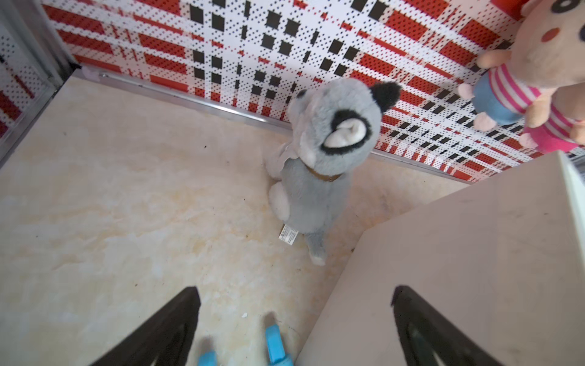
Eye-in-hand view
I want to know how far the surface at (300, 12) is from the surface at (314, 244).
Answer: 33.7 cm
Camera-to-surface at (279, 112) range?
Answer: 48.9 cm
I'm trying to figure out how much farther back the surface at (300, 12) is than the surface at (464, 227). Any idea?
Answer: 10.5 cm
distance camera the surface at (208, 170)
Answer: 35.8 cm
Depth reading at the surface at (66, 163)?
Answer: 28.9 cm
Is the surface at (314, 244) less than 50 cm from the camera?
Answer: yes
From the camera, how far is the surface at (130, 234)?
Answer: 28.0 cm
